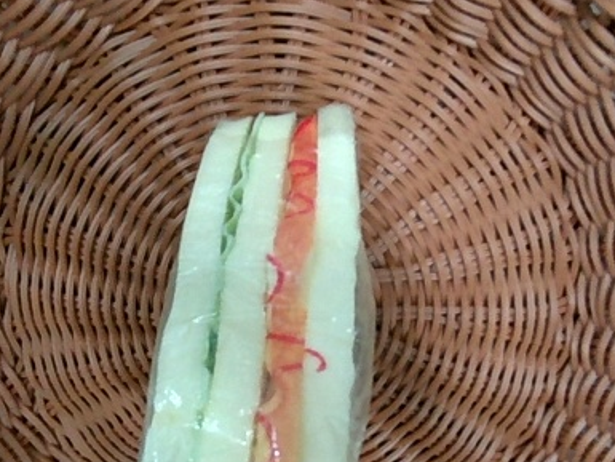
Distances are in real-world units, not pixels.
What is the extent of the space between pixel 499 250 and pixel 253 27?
4.53 inches

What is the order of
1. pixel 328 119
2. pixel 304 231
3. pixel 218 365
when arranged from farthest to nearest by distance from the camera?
pixel 328 119
pixel 304 231
pixel 218 365

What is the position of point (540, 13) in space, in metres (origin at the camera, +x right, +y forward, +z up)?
(0.068, 0.184, 0.063)

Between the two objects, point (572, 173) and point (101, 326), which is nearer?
point (572, 173)

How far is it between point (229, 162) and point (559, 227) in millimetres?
118

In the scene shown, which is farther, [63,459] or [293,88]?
[63,459]

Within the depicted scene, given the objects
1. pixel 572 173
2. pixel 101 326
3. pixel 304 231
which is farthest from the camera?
pixel 101 326

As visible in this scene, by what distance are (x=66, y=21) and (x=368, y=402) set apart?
15.6 cm

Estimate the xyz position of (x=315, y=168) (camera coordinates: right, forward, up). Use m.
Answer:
(0.002, 0.181, 0.018)

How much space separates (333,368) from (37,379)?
0.15 metres

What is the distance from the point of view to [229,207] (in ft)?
0.58

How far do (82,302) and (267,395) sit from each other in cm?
11.8

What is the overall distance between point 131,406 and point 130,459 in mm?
23

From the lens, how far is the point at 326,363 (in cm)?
15.1

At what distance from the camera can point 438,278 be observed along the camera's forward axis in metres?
0.22

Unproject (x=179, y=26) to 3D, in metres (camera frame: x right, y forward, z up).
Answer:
(-0.044, 0.220, 0.070)

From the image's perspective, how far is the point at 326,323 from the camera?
6.12 inches

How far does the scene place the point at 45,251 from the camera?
0.24 meters

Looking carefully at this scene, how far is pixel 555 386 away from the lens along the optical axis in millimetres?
227

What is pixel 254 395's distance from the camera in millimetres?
144

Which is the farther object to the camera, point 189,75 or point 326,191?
point 189,75

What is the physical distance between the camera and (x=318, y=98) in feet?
0.71

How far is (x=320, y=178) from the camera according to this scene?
179 mm
